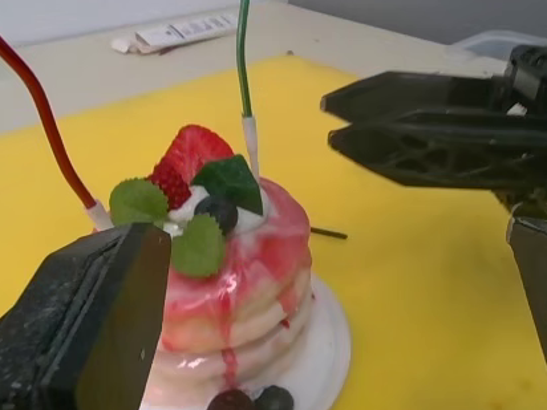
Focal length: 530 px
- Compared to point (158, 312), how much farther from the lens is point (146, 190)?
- around 106 mm
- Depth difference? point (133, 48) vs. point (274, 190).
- around 442 mm
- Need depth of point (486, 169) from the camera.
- around 176 mm
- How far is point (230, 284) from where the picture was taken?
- around 186 mm
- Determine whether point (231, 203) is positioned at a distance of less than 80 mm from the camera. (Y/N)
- N
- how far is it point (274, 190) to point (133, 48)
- around 511 mm
